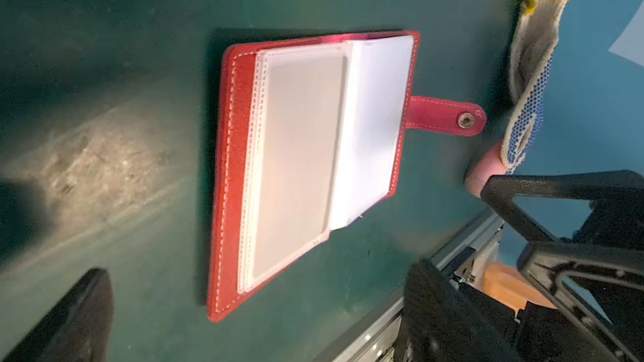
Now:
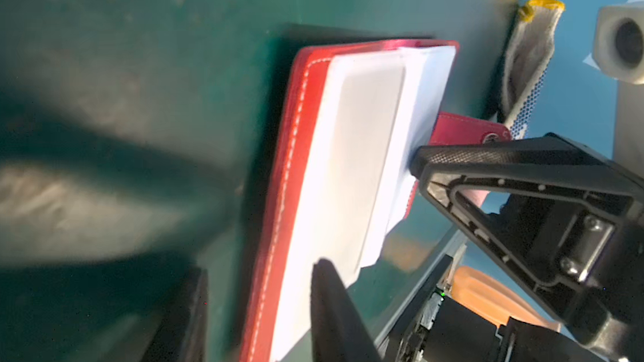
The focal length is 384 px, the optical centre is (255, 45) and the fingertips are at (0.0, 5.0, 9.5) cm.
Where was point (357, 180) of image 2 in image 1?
[305, 157]
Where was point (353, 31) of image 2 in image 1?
[308, 29]
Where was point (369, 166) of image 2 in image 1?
[317, 144]
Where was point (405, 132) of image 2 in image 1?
[359, 114]
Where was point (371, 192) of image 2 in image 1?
[325, 167]
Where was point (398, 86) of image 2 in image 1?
[340, 72]
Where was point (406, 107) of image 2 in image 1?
[356, 91]
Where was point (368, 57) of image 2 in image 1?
[301, 50]
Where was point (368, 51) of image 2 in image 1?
[303, 45]
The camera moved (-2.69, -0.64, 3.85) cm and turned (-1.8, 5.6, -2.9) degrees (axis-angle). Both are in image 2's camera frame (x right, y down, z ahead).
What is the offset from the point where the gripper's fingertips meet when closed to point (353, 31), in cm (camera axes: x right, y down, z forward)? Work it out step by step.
Match in image 1: (308, 29)
Lens distortion: small
With the camera's turn undone = (308, 29) rotated by (1.8, -5.6, 2.9) degrees = (271, 19)
Parallax in x = 271 - 353 = -82 px
Pixels from centre = 271 - 255 = 16 px
Depth = (focal length × move right - pixels from centre × move ahead) / parallax = (384 × (-2.69) - 16 × 3.85) / (-82) = (-1032.96 - 61.6) / (-82) = -1094.56 / (-82) = 13.3 cm
Right of the camera = (x - centre x) × depth / focal length = (353 - 255) × 13.3 / 384 = 3.4 cm
Down from the camera = (y - centre y) × depth / focal length = (31 - 45) × 13.3 / 384 = -0.5 cm
Offset = (right, down, depth) - fingertips = (3.4, -0.5, 13.3) - (0.0, 5.0, 9.5) = (3.4, -5.5, 3.8) cm
If I closed now, would that point be between the fingertips? no
